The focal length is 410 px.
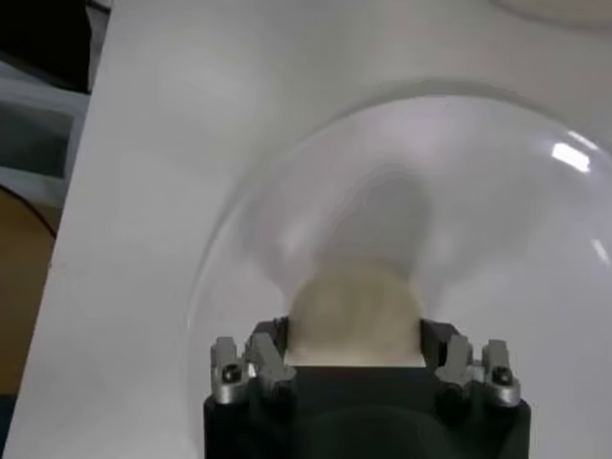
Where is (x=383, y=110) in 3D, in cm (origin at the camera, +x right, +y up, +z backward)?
(4.7, 7.2, -25.0)

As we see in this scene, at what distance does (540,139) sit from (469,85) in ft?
0.192

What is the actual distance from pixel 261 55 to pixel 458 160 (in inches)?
5.73

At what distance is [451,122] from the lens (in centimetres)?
25.2

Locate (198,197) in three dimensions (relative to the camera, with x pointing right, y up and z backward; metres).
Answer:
(-0.067, 0.020, -0.267)

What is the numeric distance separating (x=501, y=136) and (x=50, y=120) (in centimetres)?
85.1

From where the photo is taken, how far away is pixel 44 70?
74.9 cm

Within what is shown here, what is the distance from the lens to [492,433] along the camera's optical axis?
5.07 inches

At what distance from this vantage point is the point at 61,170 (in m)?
0.835

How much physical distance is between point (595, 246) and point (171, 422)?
288 mm

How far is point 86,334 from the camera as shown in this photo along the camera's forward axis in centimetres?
26.1

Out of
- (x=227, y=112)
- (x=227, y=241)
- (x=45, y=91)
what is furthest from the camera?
(x=45, y=91)

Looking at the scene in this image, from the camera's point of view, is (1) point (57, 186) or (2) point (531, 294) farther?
(1) point (57, 186)

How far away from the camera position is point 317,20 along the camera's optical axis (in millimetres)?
277

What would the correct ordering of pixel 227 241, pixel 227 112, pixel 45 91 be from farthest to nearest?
pixel 45 91, pixel 227 112, pixel 227 241

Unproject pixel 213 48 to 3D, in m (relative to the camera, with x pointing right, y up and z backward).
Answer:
(-0.060, 0.119, -0.276)

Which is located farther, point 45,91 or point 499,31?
point 45,91

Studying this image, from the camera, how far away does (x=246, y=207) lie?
0.811 ft

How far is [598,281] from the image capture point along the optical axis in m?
0.251

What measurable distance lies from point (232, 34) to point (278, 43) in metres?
0.031

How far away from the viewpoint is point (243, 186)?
26.7cm

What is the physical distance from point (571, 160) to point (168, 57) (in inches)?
10.51

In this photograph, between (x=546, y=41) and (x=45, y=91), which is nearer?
(x=546, y=41)
